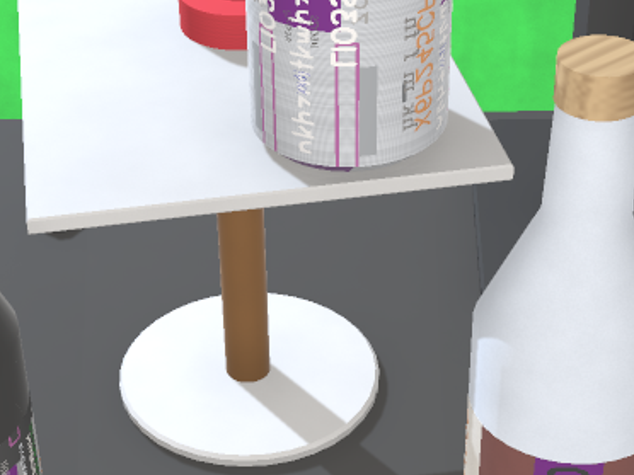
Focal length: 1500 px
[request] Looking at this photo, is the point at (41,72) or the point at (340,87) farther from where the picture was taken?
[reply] point at (41,72)
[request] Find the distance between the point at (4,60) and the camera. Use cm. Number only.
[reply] 135.3
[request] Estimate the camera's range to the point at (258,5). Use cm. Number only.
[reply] 61.5
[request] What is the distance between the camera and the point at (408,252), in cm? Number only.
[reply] 94.3
